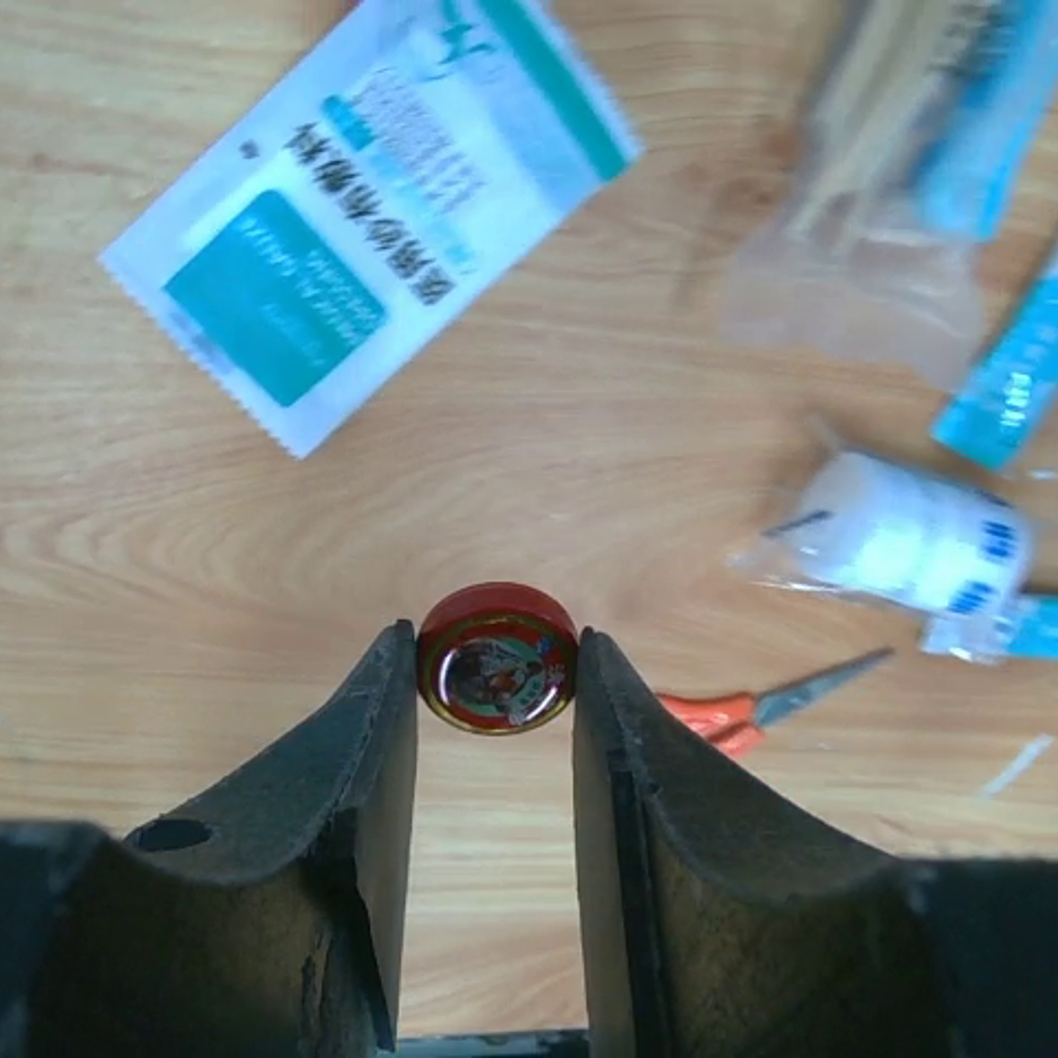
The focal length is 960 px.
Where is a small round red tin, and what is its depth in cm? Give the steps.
Position in the image: (499, 649)
Edge pixels: (497, 583), (497, 735)
Size in pixels = 735 - 583 = 152 px
Actual size: about 2.4 cm
Depth = focal length * actual size / size in pixels = 960 * 2.4 / 152 = 15.2 cm
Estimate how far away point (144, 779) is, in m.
0.247
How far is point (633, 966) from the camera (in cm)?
7.8
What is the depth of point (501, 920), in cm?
29.4
